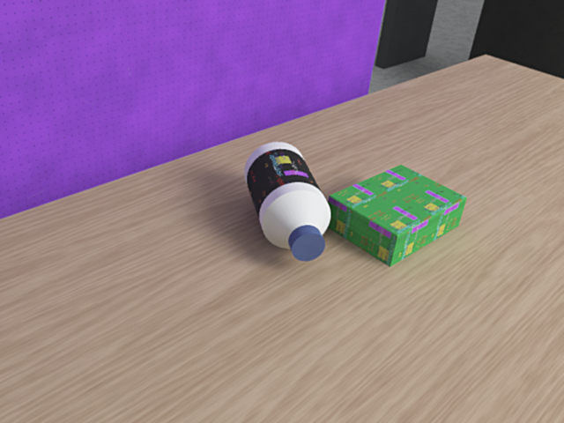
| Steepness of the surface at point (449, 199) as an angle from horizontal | 1° |
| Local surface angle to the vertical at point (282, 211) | 35° |
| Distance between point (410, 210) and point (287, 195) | 12.8 centimeters |
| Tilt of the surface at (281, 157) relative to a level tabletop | 5° |
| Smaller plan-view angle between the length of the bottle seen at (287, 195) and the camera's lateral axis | 77° |
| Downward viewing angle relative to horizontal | 32° |
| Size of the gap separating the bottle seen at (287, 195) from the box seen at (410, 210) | 0.9 centimeters |
